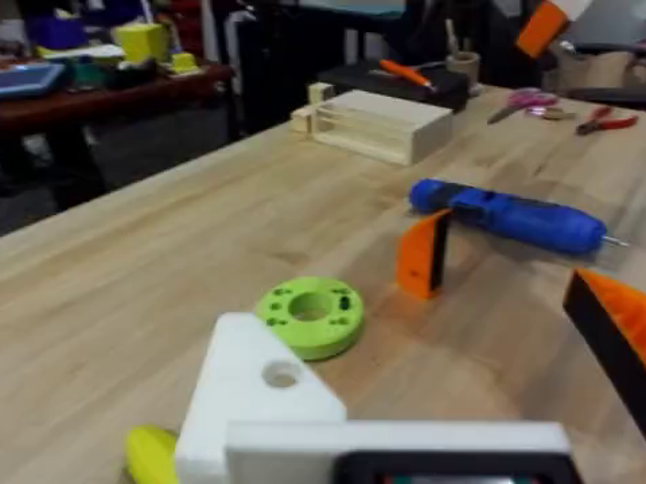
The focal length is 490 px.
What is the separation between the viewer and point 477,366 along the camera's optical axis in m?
0.372

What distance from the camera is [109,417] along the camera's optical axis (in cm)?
35.1

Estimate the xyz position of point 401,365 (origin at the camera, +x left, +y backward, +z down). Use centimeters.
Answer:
(-6.1, -37.6, 9.5)

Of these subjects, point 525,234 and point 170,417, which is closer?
point 170,417

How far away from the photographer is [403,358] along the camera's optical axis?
38.2 cm

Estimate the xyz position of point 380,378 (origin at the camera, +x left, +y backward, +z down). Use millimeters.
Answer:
(-43, -367, 103)

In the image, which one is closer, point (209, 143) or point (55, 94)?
point (55, 94)

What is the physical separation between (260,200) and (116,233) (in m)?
0.168

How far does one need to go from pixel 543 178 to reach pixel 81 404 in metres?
0.575

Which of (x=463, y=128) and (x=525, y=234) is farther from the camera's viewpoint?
(x=463, y=128)

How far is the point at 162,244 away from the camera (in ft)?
1.775

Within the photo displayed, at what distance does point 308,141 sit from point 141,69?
88.4 centimetres

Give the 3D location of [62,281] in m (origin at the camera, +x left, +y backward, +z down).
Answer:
(0.254, -0.490, 0.039)

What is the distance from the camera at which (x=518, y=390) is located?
35.0cm

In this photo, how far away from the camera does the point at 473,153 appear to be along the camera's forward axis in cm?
71.0

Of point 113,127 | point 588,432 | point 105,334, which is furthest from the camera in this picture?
point 113,127

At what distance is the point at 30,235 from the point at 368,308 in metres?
0.401

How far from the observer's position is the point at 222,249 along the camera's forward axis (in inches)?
20.67

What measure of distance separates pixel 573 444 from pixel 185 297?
13.24 inches

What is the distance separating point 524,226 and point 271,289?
0.854ft

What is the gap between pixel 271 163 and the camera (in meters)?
0.712

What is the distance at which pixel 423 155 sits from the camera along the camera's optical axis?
696mm

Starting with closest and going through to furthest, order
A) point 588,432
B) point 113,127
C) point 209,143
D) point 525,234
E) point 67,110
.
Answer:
point 588,432
point 525,234
point 67,110
point 209,143
point 113,127
